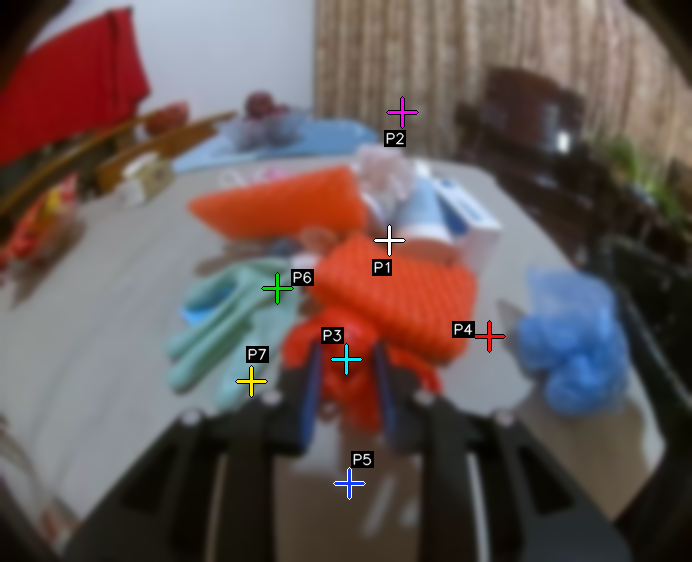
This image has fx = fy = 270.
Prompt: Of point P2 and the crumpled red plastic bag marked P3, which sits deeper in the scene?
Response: point P2

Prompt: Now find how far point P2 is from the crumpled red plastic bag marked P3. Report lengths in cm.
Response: 230.0 centimetres

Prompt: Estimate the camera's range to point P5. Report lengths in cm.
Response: 10.4 centimetres

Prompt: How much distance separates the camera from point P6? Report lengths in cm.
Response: 17.8 centimetres

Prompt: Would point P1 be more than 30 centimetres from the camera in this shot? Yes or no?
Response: no

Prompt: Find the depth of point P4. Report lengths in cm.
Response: 17.1 centimetres

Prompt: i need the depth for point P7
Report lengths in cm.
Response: 14.3 centimetres

